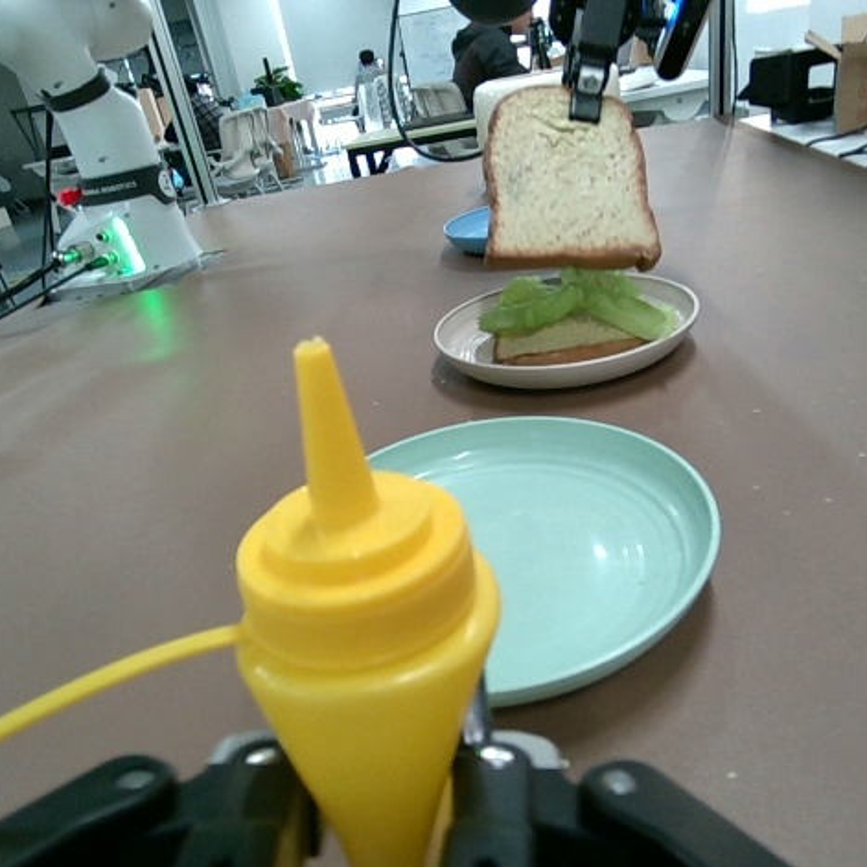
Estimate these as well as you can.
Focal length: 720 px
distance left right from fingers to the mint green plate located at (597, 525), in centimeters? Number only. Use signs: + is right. +8.3
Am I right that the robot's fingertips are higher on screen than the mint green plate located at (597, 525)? no
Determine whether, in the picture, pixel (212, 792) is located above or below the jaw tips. below
